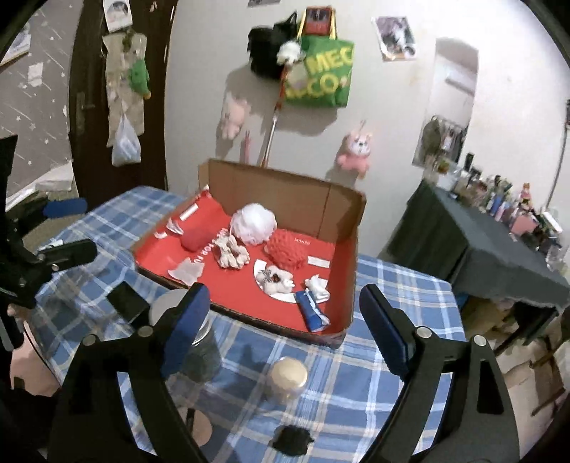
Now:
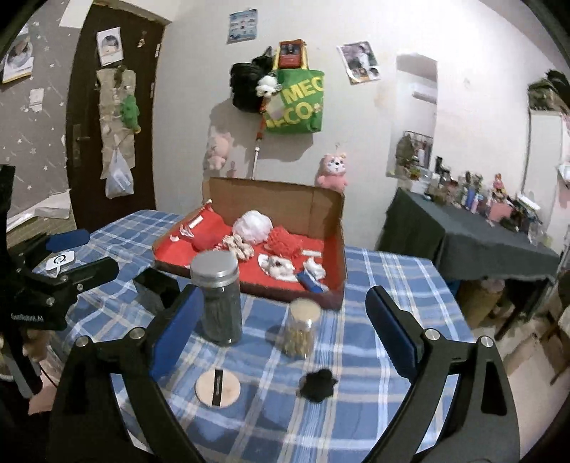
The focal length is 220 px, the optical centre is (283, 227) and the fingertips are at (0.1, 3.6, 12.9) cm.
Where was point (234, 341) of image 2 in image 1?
[211, 378]
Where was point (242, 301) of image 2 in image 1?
[226, 330]
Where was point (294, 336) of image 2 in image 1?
[276, 388]
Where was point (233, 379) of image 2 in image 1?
[205, 420]
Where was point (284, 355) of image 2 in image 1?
[264, 399]
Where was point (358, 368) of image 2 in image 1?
[341, 426]
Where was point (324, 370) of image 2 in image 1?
[301, 429]
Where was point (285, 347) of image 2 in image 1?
[266, 392]
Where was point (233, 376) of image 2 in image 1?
[205, 417]
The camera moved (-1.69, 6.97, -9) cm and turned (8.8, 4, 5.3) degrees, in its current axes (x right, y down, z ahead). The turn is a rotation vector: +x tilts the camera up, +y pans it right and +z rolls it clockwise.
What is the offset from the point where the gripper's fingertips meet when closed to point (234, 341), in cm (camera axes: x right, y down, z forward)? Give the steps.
Same point in image 1: (211, 378)
Lens distortion: too large to triangulate
Estimated depth ≈ 26.7 cm
Right of the camera ≈ -6.6 cm
Down from the camera ≈ 15.6 cm
From the fingertips = (right, down, depth) − fingertips = (-6.6, 15.6, 26.7) − (0.1, 3.6, 12.9) = (-6.7, 12.0, 13.8) cm
Between the fingers? no
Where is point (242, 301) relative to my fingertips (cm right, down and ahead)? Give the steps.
Same point in image 1: (226, 330)
Lens distortion: too large to triangulate
Estimated depth ≈ 34.0 cm
Right of the camera ≈ -6.6 cm
Down from the camera ≈ 12.1 cm
From the fingertips = (right, down, depth) − fingertips = (-6.6, 12.1, 34.0) − (0.1, 3.6, 12.9) = (-6.7, 8.5, 21.1) cm
Between the fingers? no
